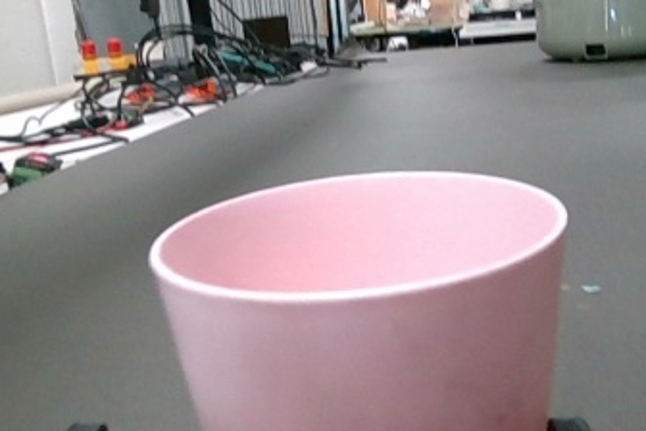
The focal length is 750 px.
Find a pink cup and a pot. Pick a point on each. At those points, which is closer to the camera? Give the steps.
Pink cup: at (364, 322), depth ≈ 10.3 cm
Pot: at (608, 4), depth ≈ 115.8 cm
Compare the depths: 10.3 < 115.8
Closer to the camera: pink cup
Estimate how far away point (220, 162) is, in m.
0.655
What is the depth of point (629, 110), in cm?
71.5
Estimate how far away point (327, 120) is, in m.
0.845
